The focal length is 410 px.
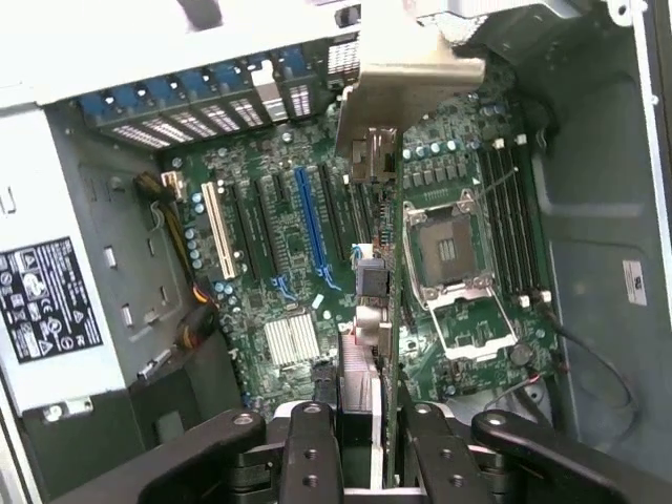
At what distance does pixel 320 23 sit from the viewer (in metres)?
0.22

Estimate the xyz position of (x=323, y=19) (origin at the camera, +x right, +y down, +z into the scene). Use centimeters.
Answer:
(-0.6, -12.5, 21.5)

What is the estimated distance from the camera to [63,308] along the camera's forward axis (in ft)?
0.77

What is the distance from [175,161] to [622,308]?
0.38m

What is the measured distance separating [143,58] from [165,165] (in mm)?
160

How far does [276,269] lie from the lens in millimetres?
377

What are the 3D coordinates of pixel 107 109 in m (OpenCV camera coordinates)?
(-0.140, -0.091, 0.253)

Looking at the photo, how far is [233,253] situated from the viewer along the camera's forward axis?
373 millimetres

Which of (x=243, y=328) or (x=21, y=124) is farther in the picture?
(x=243, y=328)

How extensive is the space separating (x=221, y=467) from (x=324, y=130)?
0.32 metres

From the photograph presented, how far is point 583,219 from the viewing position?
0.32 meters

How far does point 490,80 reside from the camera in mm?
367

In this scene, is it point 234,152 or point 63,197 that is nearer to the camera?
point 63,197

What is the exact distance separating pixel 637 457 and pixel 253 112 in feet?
1.30

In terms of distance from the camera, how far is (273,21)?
0.21m

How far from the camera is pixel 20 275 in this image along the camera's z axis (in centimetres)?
23.1

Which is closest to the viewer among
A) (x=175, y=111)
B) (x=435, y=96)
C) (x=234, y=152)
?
(x=435, y=96)

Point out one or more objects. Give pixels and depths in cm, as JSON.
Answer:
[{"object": "motherboard", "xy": [261, 261], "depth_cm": 37.8}, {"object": "CPU socket", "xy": [450, 251], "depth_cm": 38.0}, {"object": "gpu", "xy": [371, 326], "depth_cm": 14.1}]
